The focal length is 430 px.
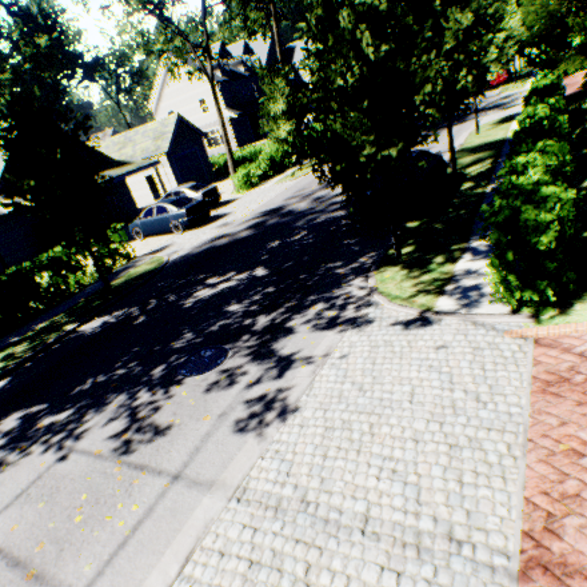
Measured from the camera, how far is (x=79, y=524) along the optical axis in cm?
552

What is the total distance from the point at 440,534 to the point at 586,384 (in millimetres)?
2810

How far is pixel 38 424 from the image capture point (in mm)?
8385

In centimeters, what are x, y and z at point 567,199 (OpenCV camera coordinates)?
(391, -130, 637)

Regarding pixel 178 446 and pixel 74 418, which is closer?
pixel 178 446

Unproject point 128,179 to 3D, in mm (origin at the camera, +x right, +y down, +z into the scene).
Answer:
(-14294, -9625, 38096)

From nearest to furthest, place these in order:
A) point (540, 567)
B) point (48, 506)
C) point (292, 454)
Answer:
1. point (540, 567)
2. point (292, 454)
3. point (48, 506)

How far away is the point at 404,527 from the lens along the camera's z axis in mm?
4232

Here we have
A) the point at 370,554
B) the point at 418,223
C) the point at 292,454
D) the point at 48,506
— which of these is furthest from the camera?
the point at 418,223

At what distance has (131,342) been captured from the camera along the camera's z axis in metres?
11.0

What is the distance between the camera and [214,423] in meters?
6.79

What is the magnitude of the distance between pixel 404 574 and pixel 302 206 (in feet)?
56.4

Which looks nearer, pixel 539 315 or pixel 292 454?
pixel 292 454

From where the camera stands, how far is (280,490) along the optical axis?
510cm

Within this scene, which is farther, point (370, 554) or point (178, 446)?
point (178, 446)

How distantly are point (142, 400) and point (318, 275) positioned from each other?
5.62 meters

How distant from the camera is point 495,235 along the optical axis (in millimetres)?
6976

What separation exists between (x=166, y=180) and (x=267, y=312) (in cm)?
2953

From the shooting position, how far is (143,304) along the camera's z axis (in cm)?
1352

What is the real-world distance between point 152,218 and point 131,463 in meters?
17.6

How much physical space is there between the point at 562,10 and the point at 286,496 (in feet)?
82.9

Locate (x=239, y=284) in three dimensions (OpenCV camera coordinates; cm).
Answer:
(-160, -19, 1262)

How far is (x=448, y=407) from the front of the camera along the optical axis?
568 cm
